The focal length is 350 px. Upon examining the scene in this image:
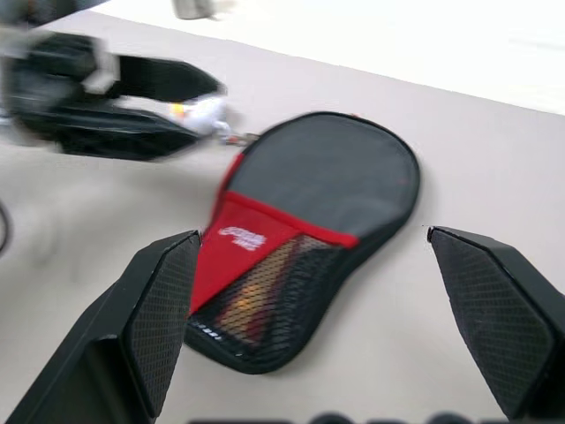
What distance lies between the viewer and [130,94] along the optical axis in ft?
0.773

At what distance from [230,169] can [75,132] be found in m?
0.133

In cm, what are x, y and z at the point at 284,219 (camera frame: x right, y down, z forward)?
(0.5, 0.6, 25.9)

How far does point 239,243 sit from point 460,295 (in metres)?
0.177

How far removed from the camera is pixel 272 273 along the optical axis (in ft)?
0.757

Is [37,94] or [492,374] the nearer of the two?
[492,374]

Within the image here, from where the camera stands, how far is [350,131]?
0.328 meters

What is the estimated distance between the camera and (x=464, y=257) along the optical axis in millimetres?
87

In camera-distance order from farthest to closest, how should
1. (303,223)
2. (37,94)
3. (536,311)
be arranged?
(303,223) → (37,94) → (536,311)

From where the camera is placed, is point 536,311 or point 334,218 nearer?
point 536,311

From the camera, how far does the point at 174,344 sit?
0.264ft

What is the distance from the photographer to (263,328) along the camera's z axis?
0.690 feet

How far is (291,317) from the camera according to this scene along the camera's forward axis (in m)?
0.213

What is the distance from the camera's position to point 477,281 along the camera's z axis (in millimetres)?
80

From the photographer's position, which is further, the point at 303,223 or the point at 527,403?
the point at 303,223

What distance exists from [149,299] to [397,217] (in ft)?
0.719

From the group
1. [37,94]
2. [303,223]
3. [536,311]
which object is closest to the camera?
[536,311]

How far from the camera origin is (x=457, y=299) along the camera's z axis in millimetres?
89

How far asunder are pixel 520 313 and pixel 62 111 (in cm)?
21.5

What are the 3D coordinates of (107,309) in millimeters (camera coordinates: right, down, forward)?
(-32, 18, 64)

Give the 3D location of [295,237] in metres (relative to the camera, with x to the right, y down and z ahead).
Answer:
(0.012, 0.018, 0.247)

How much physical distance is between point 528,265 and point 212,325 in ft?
0.586

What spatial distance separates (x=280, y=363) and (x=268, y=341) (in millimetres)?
14
